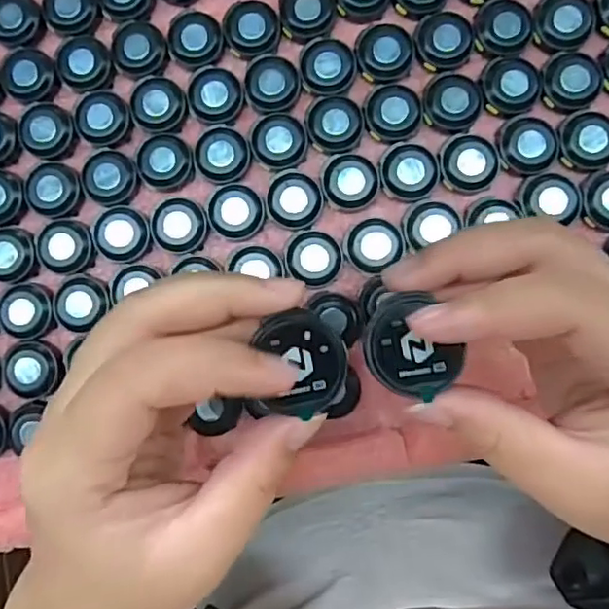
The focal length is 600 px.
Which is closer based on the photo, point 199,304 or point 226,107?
point 199,304

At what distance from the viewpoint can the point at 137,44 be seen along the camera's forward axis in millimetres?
306

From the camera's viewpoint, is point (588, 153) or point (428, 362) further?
point (588, 153)

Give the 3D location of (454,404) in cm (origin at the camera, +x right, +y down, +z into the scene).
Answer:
(4.4, 2.8, 18.2)

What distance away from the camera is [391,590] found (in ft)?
1.04

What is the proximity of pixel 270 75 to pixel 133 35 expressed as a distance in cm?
7.7

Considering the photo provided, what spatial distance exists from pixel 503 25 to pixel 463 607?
29.3 centimetres

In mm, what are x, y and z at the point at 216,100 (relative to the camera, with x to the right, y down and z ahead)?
(-46, -107, 305)

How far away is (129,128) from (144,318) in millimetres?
182

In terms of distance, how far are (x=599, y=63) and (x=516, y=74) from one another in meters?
0.05

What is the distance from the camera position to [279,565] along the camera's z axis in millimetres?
341

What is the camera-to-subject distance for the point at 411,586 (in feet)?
1.04

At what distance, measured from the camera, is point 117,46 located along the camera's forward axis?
12.16 inches

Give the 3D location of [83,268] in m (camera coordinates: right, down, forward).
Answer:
(-0.116, -0.020, 0.311)

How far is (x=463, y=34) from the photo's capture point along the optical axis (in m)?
0.30

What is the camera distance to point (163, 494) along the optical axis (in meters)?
0.18

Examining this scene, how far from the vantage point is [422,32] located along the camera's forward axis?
0.30m

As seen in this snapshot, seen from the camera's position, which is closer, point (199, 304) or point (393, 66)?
point (199, 304)

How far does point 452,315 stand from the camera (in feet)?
0.54

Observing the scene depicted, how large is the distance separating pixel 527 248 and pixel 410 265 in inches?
1.33

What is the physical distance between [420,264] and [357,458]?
0.15 m
